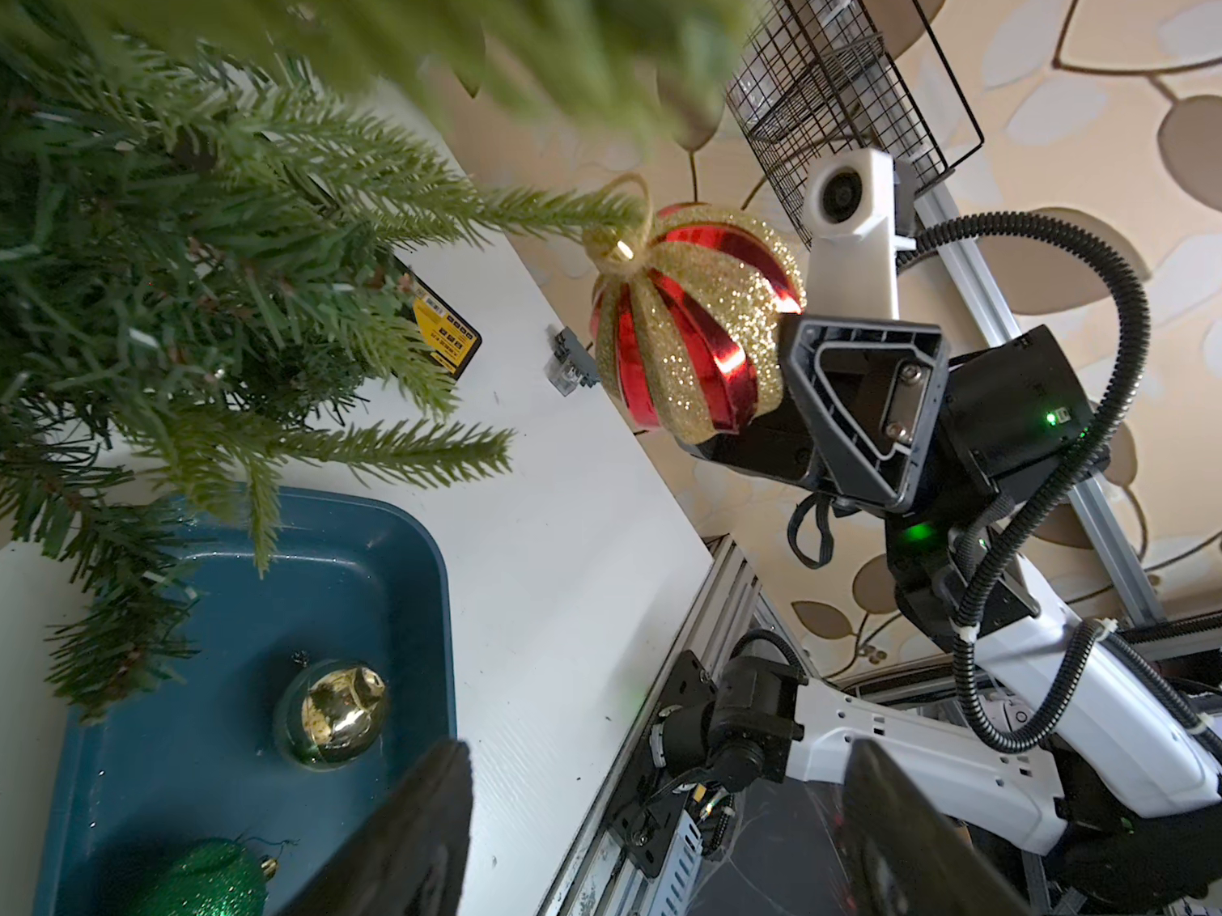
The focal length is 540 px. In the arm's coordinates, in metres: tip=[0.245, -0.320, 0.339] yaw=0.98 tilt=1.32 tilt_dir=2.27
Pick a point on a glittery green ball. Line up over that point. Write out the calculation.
Glittery green ball: at (200, 909)
Where the gripper would land: (197, 893)
Gap right in the image ~ 0.003 m
Gap up in the image ~ -0.005 m
Image right, in the arm's axes = (cos(yaw), sin(yaw)) = (cos(0.98), sin(0.98)) = (0.557, 0.830)
Image up, in the arm's axes = (-sin(yaw), cos(yaw)) = (-0.830, 0.557)
Move = gap right * image right + gap up * image up = 0.003 * (0.557, 0.830) + (-0.005) * (-0.830, 0.557) = (0.006, 0.000) m
New position = tip + move = (0.245, -0.320) + (0.006, 0.000) = (0.251, -0.320) m
Distance to move = sqrt(0.006**2 + 0.000**2) = 0.006 m
Lined up before moving (within 0.02 m)? 0.006 < 0.02, so yes
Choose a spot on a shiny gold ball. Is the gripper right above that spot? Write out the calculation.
Shiny gold ball: at (329, 716)
Where the gripper would land: (197, 893)
Gap right in the image ~ 0.028 m
Gap up in the image ~ 0.077 m
Image right, in the arm's axes = (cos(yaw), sin(yaw)) = (cos(0.98), sin(0.98)) = (0.557, 0.830)
Image up, in the arm's axes = (-sin(yaw), cos(yaw)) = (-0.830, 0.557)
Move = gap right * image right + gap up * image up = 0.028 * (0.557, 0.830) + 0.077 * (-0.830, 0.557) = (-0.048, 0.066) m
New position = tip + move = (0.245, -0.320) + (-0.048, 0.066) = (0.197, -0.254) m
Distance to move = sqrt((-0.048)**2 + 0.066**2) = 0.082 m
Lined up (within 0.02 m)? 0.082 >= 0.02, so no
